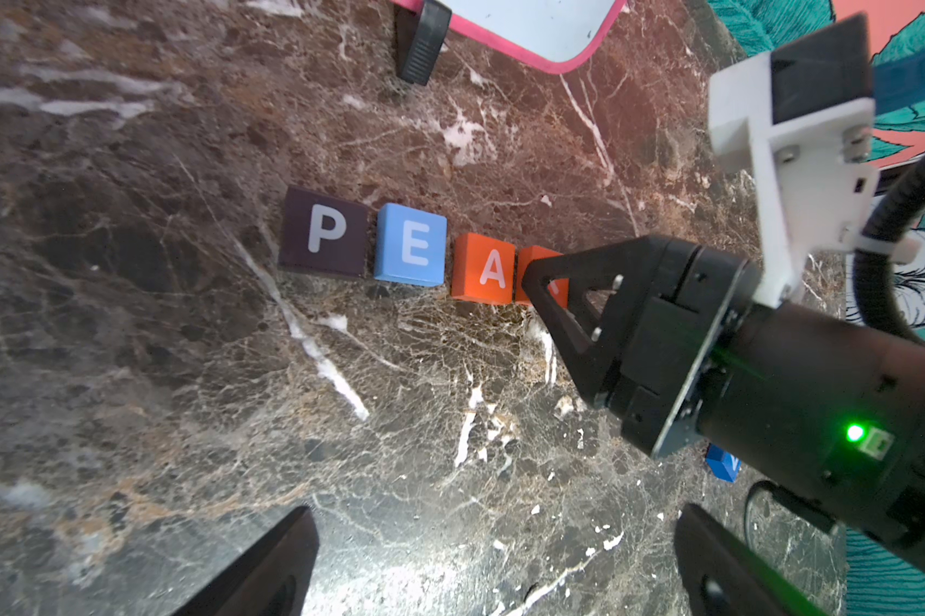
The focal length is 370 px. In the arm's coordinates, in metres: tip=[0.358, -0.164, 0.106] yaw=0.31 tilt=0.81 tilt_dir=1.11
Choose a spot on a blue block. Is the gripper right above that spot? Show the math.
Blue block: at (410, 232)
Where the gripper would land: (379, 449)
Error right in the image ≈ 0.006 m
Error up in the image ≈ 0.091 m
Image right, in the arm's axes = (cos(yaw), sin(yaw)) = (cos(0.31), sin(0.31)) = (0.952, 0.305)
Image up, in the arm's axes = (-sin(yaw), cos(yaw)) = (-0.305, 0.952)
Move = error right · image right + error up · image up = 0.006 · (0.952, 0.305) + 0.091 · (-0.305, 0.952) = (-0.022, 0.088) m
New position = tip + move = (0.358, -0.164) + (-0.022, 0.088) = (0.336, -0.076) m
Distance to move = √((-0.022)² + 0.088²) = 0.091 m
Lined up (within 0.02 m)? 0.091 ≥ 0.02, so no
